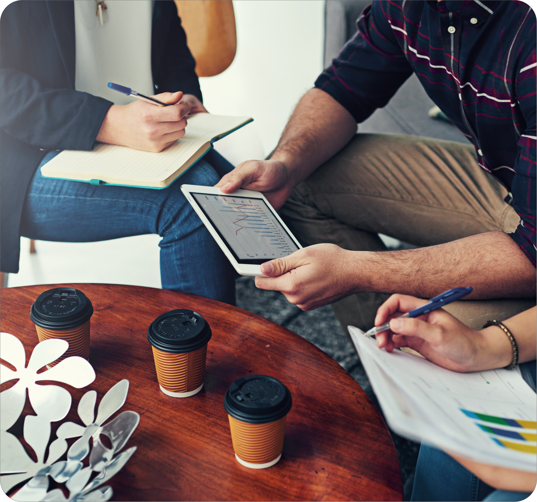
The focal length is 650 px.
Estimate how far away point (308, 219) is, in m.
1.31
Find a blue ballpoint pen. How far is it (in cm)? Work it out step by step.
Position in the image: (428, 307)
Endpoints: (363, 335), (472, 287)
Apparent size = sqrt((472 - 363)^2 + (335 - 287)^2) = 119 px
Real size ≈ 12.2 cm
Distance from the camera = focal length * real size / apparent size = 650 * 12.2 / 119 = 66.6 cm
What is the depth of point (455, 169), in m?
1.25
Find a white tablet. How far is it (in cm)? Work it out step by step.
Position in the image: (242, 225)
Endpoints: (182, 185), (285, 256)
Apparent size = sqrt((285 - 182)^2 + (256 - 185)^2) = 125 px
Real size ≈ 17.9 cm
Distance from the camera = focal length * real size / apparent size = 650 * 17.9 / 125 = 93.1 cm
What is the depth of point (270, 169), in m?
1.07
